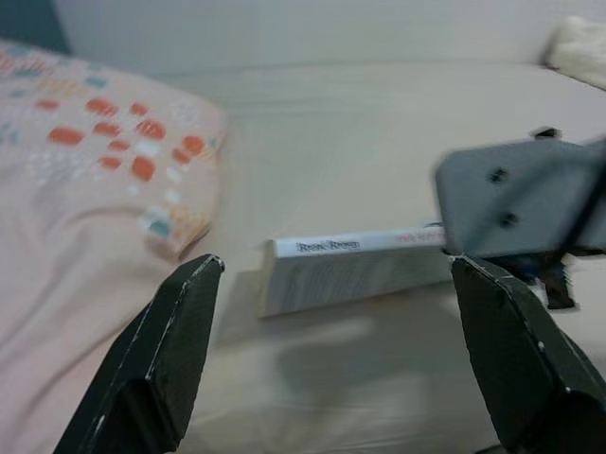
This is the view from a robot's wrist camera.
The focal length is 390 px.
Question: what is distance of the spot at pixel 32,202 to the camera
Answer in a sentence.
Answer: From the viewpoint of this photo, the spot at pixel 32,202 is 30.1 cm away.

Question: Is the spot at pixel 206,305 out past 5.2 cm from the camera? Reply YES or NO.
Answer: YES

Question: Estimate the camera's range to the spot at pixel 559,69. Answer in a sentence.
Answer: The camera's distance to the spot at pixel 559,69 comes out to 89.2 cm.

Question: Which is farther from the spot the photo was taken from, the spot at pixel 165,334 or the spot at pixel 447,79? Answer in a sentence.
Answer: Measured from the camera, the farther of the spot at pixel 165,334 and the spot at pixel 447,79 is the spot at pixel 447,79.

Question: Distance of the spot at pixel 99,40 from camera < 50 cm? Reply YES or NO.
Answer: NO

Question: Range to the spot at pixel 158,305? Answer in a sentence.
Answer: The spot at pixel 158,305 is at a depth of 7.9 cm.

